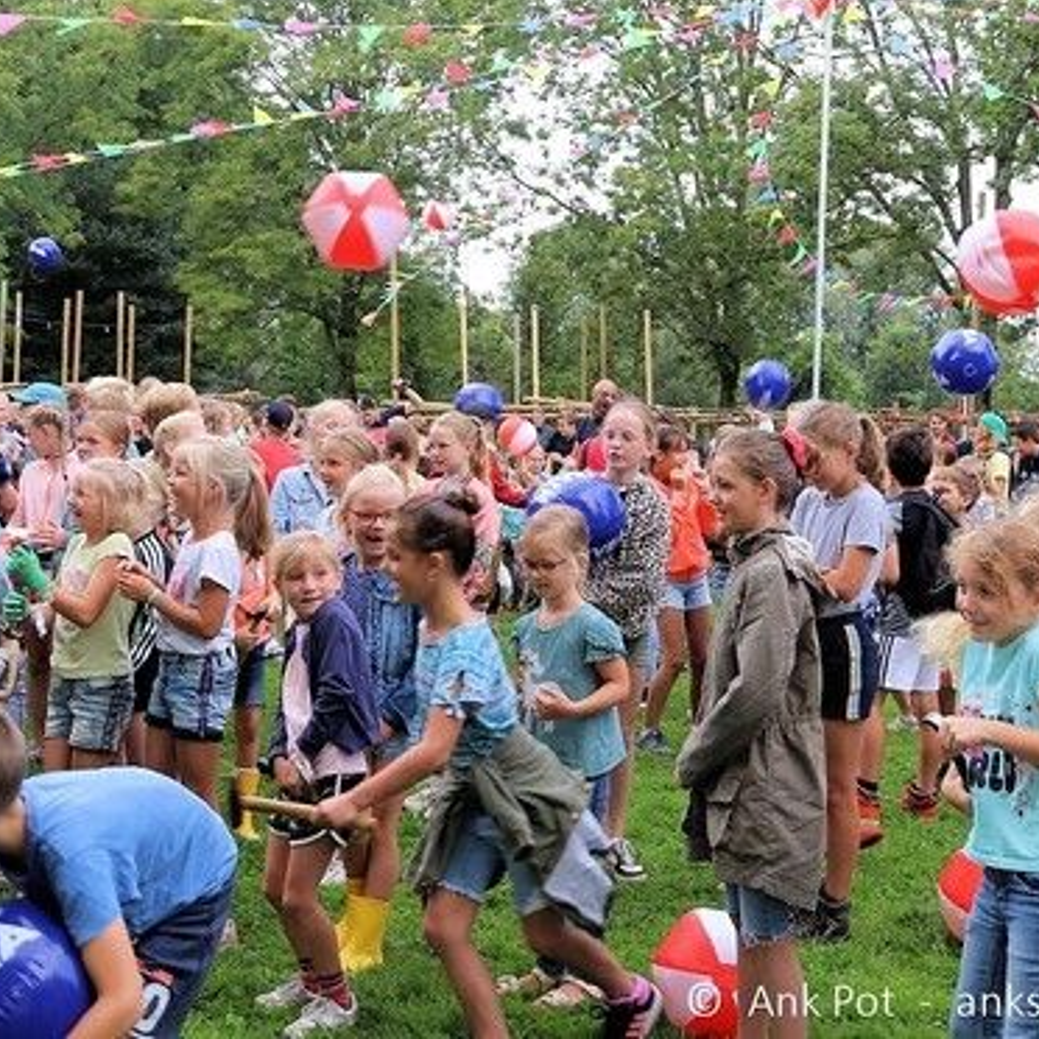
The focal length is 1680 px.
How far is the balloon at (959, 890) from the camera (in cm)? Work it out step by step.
Opposite edges: (969, 854), (947, 935)
Real span ≈ 28.6 cm
Apparent span = √((969 − 947)² + (935 − 854)²) = 84 px
Distance = focal length × real span / apparent span = 1680 × 28.6 / 84 = 572.0 cm
